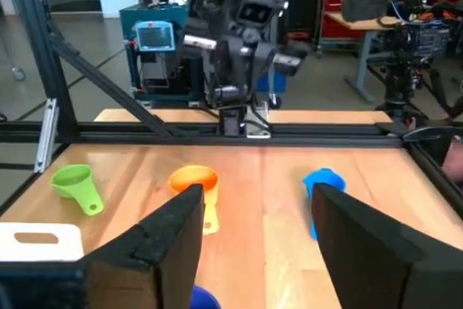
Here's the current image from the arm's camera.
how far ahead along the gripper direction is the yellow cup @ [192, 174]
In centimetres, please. 38.4
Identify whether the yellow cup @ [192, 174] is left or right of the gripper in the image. left
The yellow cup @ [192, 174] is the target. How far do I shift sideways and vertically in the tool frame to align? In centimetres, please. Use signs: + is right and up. [-6.7, -18.2]
